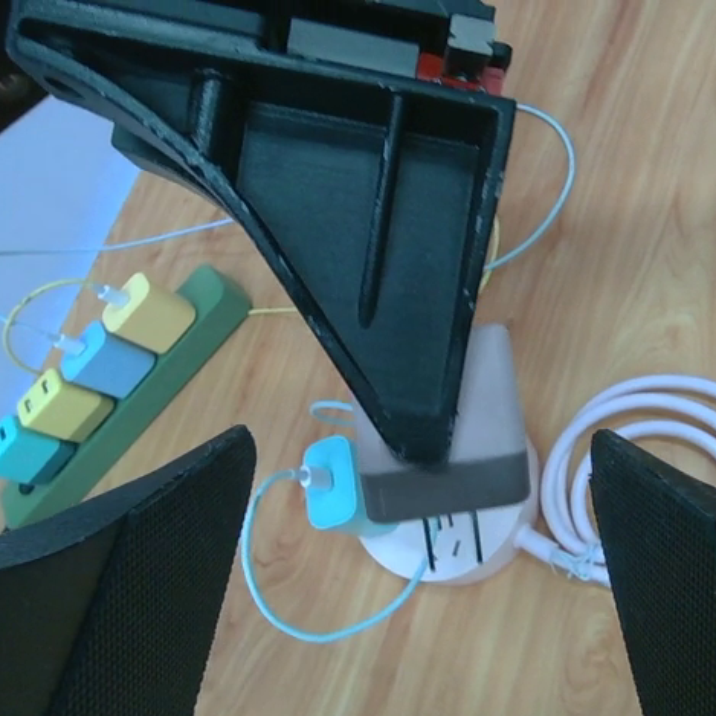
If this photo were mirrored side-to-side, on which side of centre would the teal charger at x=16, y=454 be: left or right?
Right
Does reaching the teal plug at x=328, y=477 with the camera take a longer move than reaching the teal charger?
No
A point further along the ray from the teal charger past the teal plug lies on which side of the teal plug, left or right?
Right
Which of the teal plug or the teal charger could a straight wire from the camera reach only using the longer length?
The teal charger
